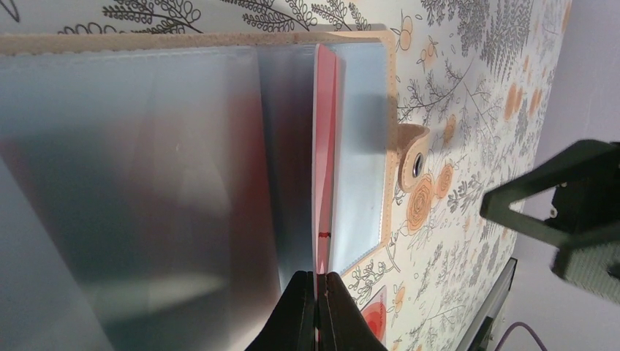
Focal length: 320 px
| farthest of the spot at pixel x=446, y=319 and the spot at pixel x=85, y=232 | the spot at pixel x=446, y=319 |
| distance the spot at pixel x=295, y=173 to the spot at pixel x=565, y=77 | 67.9 cm |
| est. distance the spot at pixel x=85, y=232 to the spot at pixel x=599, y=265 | 17.1 cm |
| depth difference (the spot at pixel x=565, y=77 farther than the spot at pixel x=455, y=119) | 34.5 cm |
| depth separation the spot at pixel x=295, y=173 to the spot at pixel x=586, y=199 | 6.6 cm |
